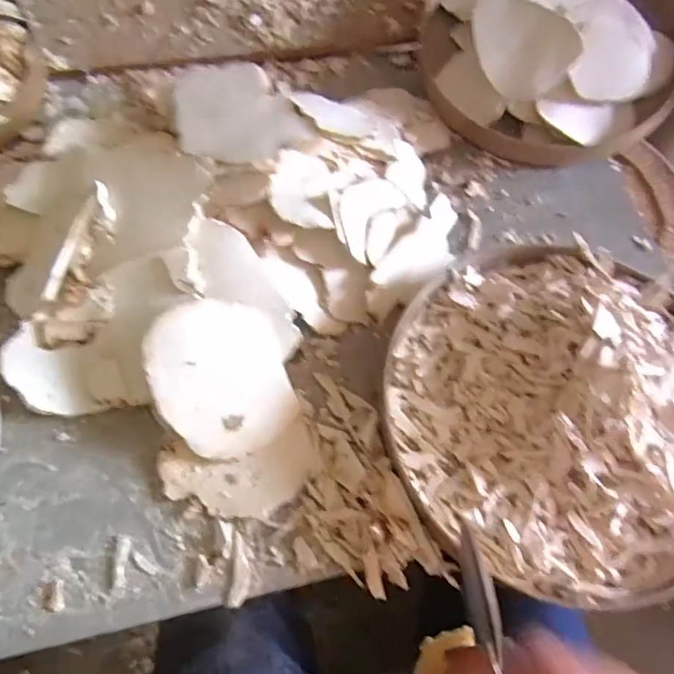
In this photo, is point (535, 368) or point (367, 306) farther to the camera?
point (367, 306)

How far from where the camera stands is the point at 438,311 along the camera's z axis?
48.7 cm

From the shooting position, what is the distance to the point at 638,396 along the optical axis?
1.287 feet

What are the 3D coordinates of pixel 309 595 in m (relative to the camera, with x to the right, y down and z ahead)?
(-0.030, 0.302, 0.627)

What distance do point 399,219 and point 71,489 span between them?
1.219ft

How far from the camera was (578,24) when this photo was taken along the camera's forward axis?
0.557m

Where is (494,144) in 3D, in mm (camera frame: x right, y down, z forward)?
(179, -219, 585)

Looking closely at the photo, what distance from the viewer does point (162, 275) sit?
0.473 meters

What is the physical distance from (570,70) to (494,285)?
0.270 m

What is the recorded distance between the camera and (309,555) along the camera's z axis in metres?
0.411

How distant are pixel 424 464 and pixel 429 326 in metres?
0.127

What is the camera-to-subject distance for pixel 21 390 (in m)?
0.451

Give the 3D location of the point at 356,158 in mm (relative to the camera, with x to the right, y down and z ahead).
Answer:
(21, -187, 548)

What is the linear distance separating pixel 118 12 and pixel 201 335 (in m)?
0.488

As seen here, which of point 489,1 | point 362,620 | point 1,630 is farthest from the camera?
point 362,620

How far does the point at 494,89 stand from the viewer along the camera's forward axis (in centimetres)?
56.9

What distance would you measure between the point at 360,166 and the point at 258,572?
38.7 cm

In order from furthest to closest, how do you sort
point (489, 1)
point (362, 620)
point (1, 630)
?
point (362, 620) > point (489, 1) > point (1, 630)

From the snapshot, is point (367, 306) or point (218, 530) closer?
point (218, 530)

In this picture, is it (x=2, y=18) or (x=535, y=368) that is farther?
(x=2, y=18)

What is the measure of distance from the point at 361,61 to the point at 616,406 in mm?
525

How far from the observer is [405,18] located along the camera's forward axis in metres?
0.666

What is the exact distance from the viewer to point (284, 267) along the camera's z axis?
0.493m
